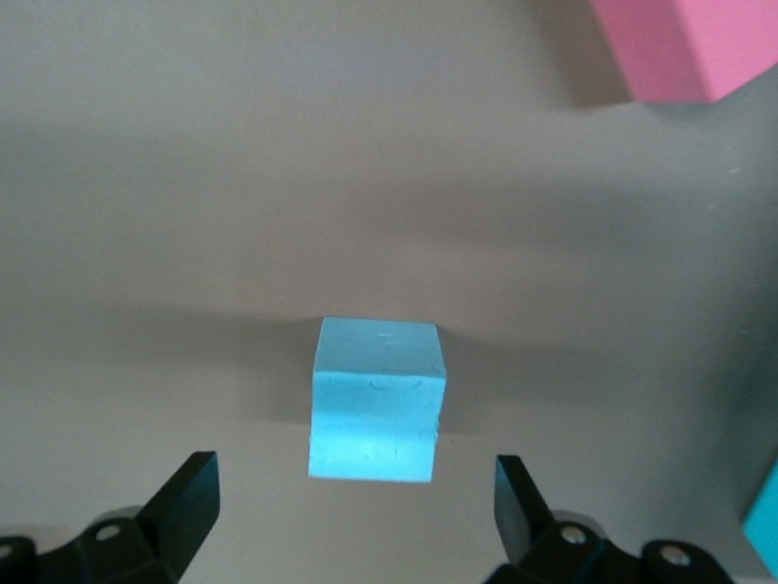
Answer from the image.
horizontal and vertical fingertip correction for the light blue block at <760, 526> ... Right 25.2cm, down 10.7cm
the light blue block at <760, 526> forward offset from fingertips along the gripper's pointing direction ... 12.7cm
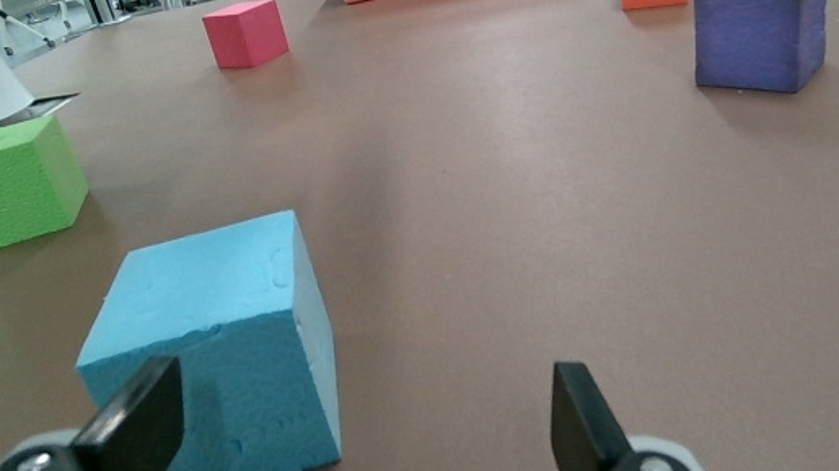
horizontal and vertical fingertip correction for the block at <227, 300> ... Left 4.3cm, up 1.3cm
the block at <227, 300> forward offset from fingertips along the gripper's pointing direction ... 1.9cm
